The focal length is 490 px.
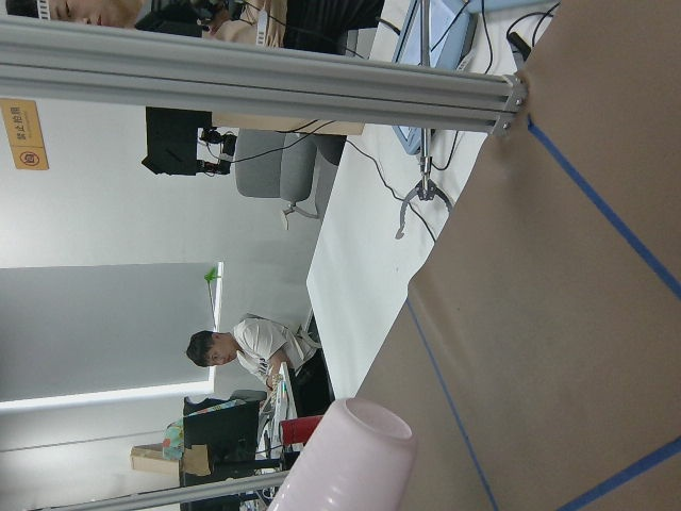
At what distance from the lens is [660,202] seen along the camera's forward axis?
0.426 meters

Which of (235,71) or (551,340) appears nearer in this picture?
(235,71)

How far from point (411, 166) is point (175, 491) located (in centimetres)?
100.9

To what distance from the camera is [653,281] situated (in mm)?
434

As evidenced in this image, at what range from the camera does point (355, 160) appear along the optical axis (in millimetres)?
1371

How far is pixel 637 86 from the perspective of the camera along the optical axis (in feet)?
1.454

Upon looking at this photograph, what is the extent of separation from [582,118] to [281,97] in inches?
12.08

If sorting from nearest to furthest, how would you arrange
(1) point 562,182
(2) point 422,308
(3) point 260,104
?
(3) point 260,104, (1) point 562,182, (2) point 422,308

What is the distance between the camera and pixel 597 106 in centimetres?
48.4

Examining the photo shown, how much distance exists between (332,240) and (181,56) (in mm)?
1153

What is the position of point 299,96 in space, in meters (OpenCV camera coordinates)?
(-0.043, -0.159, 0.498)

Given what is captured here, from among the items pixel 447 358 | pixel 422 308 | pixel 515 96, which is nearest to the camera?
pixel 515 96

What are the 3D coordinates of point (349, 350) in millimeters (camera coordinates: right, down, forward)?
(23, 287, 1459)

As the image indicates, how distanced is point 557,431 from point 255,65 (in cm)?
50.1

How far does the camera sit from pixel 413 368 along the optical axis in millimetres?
864

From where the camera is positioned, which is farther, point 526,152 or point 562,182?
point 526,152

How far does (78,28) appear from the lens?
417 mm

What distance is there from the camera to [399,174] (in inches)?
43.98

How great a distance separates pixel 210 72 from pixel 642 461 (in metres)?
0.536

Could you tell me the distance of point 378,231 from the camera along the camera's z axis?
49.05 inches

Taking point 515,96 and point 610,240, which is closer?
point 610,240

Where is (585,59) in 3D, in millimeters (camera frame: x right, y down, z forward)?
(247, -197, 497)

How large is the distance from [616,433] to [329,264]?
119.7cm
